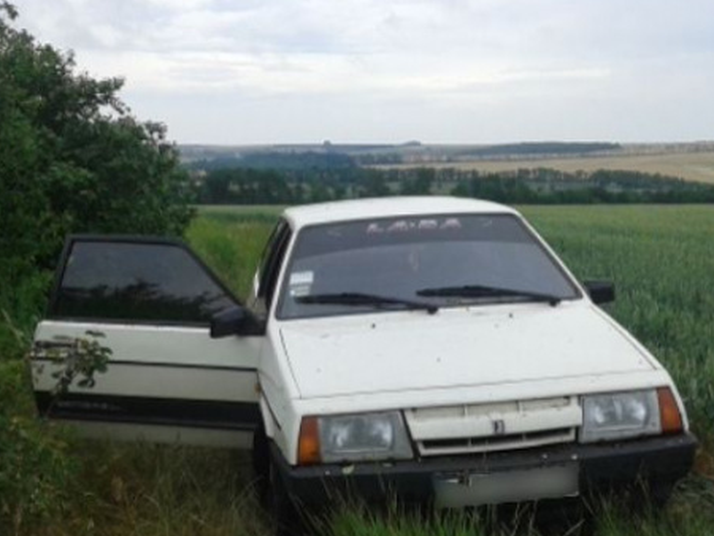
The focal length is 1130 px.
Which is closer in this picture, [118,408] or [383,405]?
[383,405]

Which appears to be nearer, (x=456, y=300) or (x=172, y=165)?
(x=456, y=300)

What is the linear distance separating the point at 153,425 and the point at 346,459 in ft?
5.42

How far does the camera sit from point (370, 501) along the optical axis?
164 inches

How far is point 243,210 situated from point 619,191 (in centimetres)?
1916

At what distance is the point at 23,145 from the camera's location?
9241 millimetres

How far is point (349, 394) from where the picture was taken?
14.3 ft

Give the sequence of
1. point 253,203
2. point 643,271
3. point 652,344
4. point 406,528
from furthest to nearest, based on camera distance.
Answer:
point 253,203, point 643,271, point 652,344, point 406,528

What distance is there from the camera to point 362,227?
588cm

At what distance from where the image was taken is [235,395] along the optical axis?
5537 millimetres

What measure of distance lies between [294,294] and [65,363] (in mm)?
1146

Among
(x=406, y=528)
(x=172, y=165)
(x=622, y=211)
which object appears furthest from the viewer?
(x=622, y=211)

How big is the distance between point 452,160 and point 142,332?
2142 inches

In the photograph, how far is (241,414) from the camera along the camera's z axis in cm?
558

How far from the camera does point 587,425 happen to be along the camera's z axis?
4.30m

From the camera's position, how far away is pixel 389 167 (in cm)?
4534

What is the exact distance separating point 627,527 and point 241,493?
2102mm

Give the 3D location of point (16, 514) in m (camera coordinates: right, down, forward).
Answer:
(-1.25, 0.91, 4.16)

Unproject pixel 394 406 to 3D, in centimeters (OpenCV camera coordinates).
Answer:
(14, 53, 427)

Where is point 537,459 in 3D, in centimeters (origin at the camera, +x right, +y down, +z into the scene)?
(68, 72, 421)

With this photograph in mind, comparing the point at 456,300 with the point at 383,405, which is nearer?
the point at 383,405

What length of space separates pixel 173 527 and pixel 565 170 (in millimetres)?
57078

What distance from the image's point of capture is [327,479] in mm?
4152
